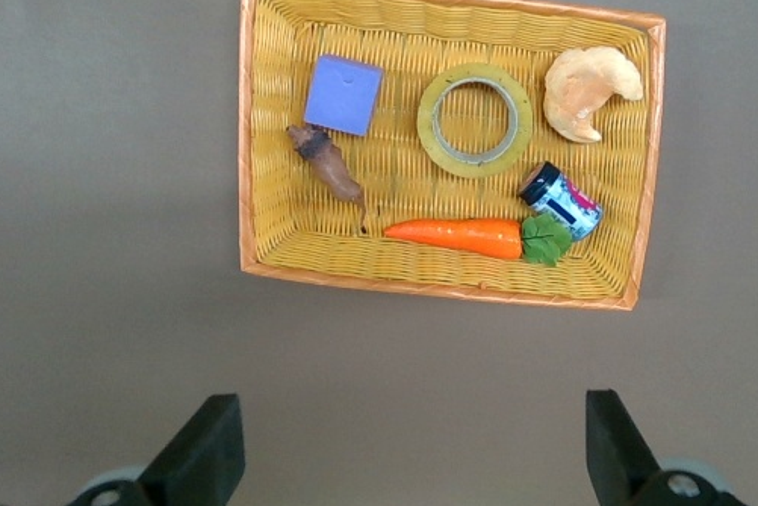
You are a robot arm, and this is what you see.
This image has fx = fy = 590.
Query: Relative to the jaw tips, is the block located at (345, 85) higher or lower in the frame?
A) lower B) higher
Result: B)
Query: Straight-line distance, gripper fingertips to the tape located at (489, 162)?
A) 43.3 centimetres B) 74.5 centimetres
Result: A)
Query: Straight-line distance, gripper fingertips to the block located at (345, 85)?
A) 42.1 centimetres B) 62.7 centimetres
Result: A)
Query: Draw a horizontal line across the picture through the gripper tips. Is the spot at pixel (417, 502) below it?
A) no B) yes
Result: B)
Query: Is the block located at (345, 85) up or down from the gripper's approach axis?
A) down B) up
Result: B)
